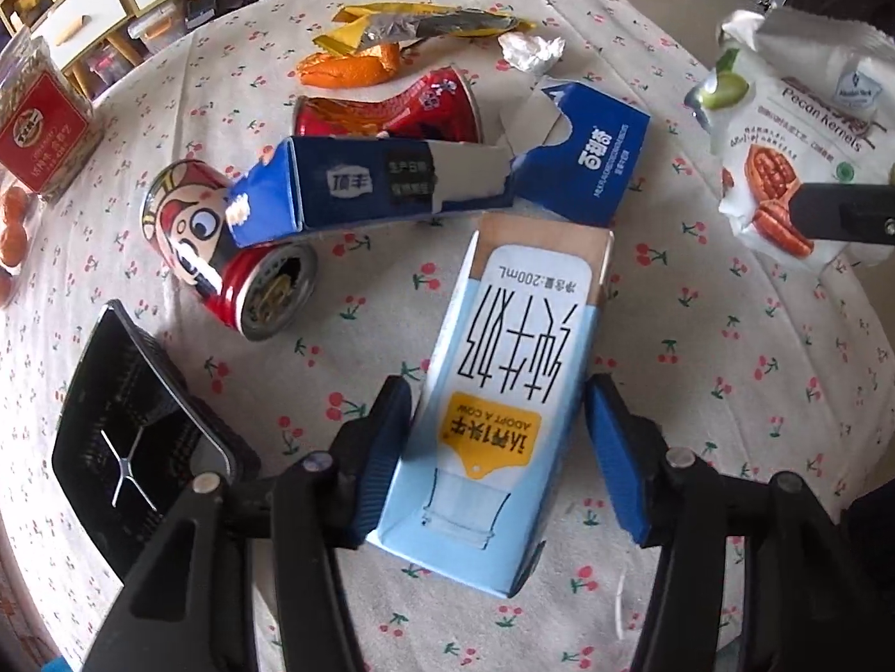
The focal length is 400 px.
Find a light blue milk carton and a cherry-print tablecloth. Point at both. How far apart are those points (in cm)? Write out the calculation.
Light blue milk carton: at (507, 395), depth ≈ 10.2 cm
Cherry-print tablecloth: at (737, 331), depth ≈ 17.0 cm
Difference across the image ≈ 11.7 cm
Depth difference = 17.0 - 10.2 = 6.8 cm
Total distance = sqrt(difference across the image^2 + depth difference^2) = sqrt(11.7^2 + 6.8^2) = 13.5 cm
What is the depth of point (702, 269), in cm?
18.1
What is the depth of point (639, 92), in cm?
22.4
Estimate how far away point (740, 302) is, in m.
0.175
